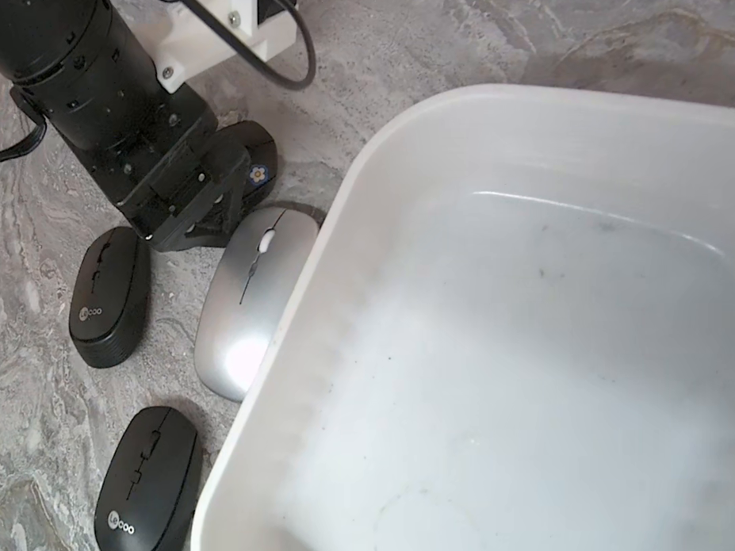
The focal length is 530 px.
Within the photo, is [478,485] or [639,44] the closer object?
[478,485]

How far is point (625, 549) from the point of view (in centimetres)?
24.4

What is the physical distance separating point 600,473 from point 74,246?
35.9cm

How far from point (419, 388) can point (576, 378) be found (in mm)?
63

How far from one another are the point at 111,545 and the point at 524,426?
220mm

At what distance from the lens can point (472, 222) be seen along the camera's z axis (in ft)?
0.984

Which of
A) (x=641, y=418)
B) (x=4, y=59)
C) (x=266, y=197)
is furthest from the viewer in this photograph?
(x=266, y=197)

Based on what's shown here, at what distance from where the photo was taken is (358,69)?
35.2 cm

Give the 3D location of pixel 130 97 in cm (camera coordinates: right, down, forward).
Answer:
(-10.8, -7.9, 23.2)

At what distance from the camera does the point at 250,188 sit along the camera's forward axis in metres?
0.323

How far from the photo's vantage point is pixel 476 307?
286 millimetres

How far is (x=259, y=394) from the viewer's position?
0.761 ft

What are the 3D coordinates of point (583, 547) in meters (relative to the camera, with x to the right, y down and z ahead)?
(0.080, 0.102, 0.247)

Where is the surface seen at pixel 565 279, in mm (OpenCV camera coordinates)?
(81, 3, 280)

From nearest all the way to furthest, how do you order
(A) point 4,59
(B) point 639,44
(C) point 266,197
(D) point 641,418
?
(A) point 4,59
(D) point 641,418
(B) point 639,44
(C) point 266,197

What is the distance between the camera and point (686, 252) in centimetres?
27.3

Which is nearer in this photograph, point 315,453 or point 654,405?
point 654,405

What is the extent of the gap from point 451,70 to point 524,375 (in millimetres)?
161

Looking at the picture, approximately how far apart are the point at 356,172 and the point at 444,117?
0.041 m

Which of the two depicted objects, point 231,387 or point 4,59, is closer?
point 4,59

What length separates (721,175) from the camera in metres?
0.240

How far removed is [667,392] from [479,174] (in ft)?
0.372

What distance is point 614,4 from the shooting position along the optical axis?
0.318 meters
